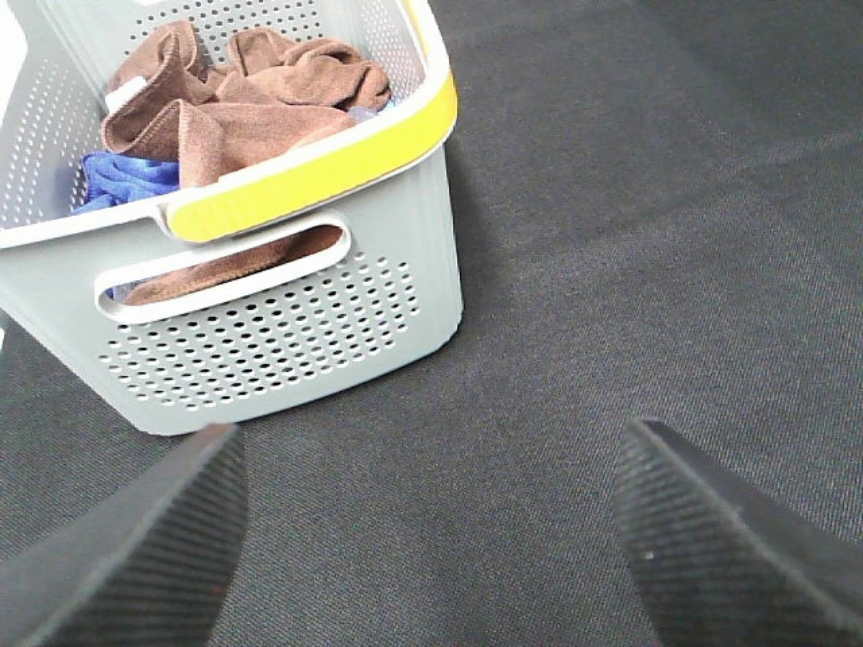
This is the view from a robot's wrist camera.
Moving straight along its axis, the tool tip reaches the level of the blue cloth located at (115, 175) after 386 millimetres.
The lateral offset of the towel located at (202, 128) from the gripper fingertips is 130 millimetres to the left.
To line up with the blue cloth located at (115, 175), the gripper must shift left.
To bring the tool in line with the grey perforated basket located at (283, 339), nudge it left.
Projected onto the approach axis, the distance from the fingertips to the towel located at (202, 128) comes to 306 millimetres.
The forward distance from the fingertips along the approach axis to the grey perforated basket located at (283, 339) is 240 millimetres.
